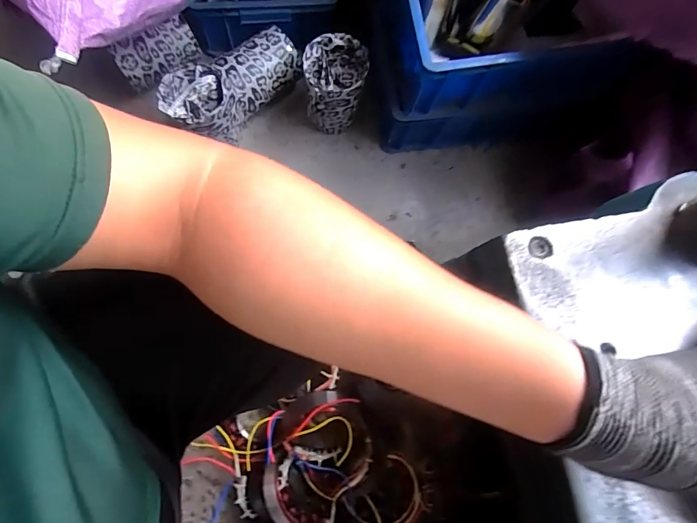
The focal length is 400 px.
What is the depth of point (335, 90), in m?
0.742
